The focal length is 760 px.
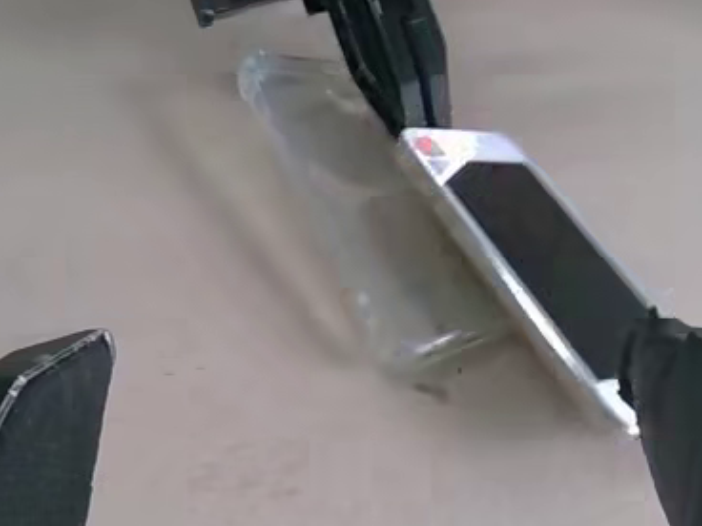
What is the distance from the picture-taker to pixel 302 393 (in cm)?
20.5

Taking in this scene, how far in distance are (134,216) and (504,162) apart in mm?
118

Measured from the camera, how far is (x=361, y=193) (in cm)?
24.9

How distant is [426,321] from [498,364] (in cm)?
2.4

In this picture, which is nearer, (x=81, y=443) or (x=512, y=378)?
(x=81, y=443)

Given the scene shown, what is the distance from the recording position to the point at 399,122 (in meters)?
0.254

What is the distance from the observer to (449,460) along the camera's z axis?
0.197 m

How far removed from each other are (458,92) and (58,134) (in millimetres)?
144

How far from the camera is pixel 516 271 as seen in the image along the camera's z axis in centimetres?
21.6

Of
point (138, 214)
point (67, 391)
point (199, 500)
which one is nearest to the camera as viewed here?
point (67, 391)

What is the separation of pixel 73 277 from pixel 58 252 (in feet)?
0.036

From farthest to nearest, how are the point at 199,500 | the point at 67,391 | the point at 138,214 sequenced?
1. the point at 138,214
2. the point at 199,500
3. the point at 67,391

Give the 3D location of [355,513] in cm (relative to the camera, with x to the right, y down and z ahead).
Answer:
(0.1, 6.3, 18.6)

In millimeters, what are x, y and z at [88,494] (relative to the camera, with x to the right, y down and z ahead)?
(-32, 28, 88)

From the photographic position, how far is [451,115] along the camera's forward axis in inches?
10.16

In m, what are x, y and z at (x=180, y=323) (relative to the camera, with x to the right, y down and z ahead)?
(-0.049, 0.017, 0.213)

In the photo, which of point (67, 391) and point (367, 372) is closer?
point (67, 391)

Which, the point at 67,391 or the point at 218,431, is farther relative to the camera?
the point at 218,431

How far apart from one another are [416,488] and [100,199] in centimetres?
13.3

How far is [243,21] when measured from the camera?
0.298 meters

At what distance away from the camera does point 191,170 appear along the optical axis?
0.816 feet

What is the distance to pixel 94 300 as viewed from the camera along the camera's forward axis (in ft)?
0.702

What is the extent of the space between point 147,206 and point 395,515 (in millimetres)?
122
